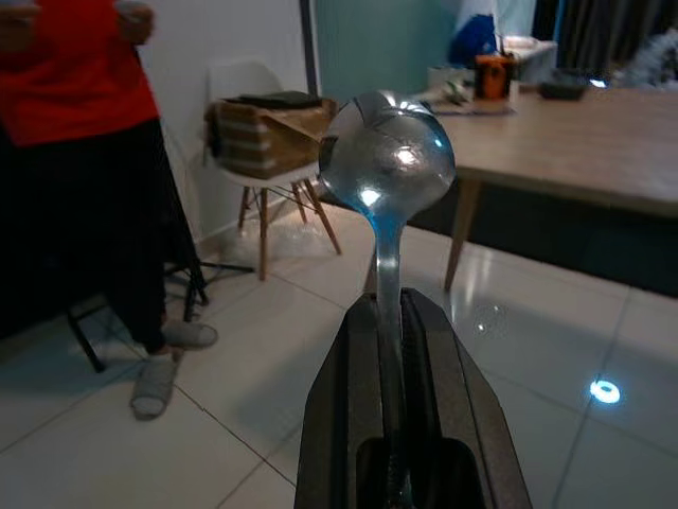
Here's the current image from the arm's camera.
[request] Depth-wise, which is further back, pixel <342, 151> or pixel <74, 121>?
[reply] pixel <74, 121>
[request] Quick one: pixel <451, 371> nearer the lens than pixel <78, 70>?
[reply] yep
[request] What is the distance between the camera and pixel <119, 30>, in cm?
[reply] 91.1 cm
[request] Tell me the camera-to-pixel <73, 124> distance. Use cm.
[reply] 91.0 cm
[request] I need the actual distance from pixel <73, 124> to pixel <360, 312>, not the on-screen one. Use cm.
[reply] 103.8 cm
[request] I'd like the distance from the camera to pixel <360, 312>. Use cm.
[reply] 9.1 cm
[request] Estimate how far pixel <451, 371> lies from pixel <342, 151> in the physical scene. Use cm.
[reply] 7.3 cm
